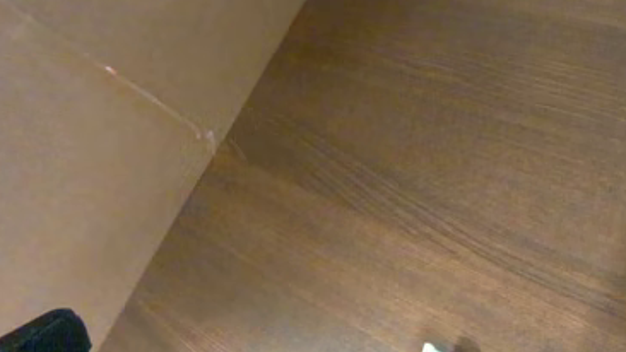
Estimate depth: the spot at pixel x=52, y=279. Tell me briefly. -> The depth is 63.6 centimeters.
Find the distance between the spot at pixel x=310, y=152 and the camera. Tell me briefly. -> The depth is 65.1 centimeters.
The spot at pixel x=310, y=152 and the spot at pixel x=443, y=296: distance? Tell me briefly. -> I'd say 23.5 centimeters.
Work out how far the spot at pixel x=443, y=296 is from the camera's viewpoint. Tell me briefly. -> I'd estimate 50.5 centimeters.
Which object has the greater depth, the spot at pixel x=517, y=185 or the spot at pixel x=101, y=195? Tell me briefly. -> The spot at pixel x=101, y=195 is further away.
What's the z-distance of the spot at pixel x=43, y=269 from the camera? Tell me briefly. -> The spot at pixel x=43, y=269 sits about 62.4 centimeters away.
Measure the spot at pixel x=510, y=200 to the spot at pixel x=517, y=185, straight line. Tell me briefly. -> roughly 1.6 centimeters
